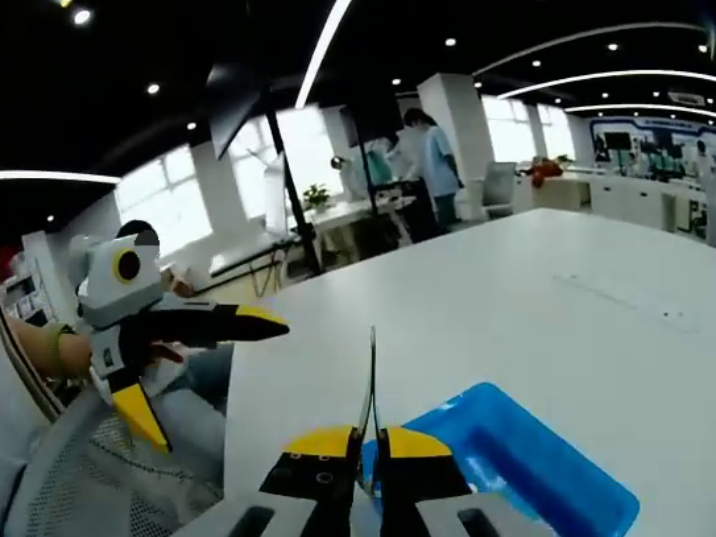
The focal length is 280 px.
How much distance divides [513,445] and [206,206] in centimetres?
436.5

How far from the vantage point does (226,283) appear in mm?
3898

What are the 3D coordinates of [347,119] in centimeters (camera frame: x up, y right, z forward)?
(105.4, -8.0, 176.3)

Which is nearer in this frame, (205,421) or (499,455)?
(499,455)

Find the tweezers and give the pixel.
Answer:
(372, 371)

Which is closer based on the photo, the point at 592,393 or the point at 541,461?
the point at 541,461

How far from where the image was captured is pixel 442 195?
2.175 meters

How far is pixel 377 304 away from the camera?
19.42 inches

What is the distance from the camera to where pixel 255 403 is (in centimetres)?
30.3

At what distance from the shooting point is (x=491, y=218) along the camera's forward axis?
1874mm

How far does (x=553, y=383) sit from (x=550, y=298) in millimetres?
187

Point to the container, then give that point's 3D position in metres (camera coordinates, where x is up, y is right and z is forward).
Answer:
(534,470), at (-0.142, 0.127, 0.130)

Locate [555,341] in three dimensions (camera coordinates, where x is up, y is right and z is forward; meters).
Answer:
(-0.084, 0.242, 0.269)

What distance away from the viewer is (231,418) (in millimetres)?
280

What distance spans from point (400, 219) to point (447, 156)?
2.140 ft

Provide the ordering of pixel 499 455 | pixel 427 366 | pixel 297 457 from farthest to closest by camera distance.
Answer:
1. pixel 427 366
2. pixel 499 455
3. pixel 297 457

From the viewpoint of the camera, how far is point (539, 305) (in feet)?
1.144

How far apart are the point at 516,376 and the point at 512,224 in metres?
0.684

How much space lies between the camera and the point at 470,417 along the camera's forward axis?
0.610 ft
